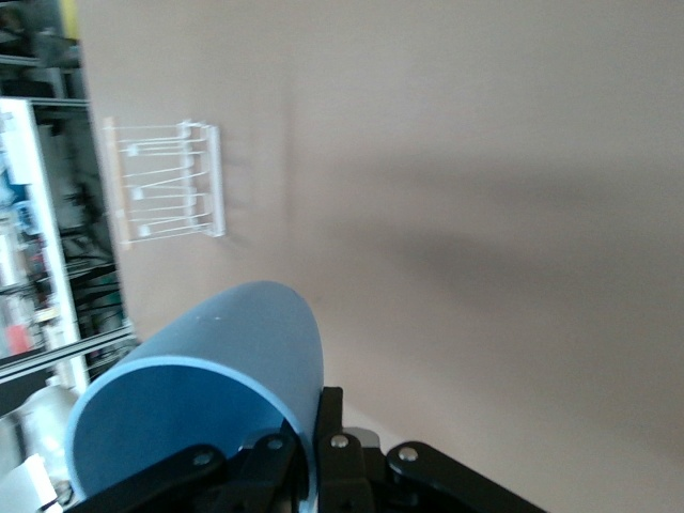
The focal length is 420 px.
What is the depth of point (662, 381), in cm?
38.6
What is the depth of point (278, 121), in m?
0.689
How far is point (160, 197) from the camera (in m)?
1.024
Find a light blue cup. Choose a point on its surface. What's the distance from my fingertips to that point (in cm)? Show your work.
Where the fingertips would meet: pixel (317, 408), depth ≈ 16.4 cm
Light blue cup: pixel (233, 368), depth ≈ 12.0 cm
Forward = object depth − fingertip depth = 12.0 − 16.4 = -4.4 cm
Right of the fingertips ≈ -2.1 cm
Down from the fingertips ≈ -2.8 cm
Straight-line distance = √(forward² + right² + down²) = √((-4.4)² + (-2.1)² + (-2.8)²) = 5.6 cm
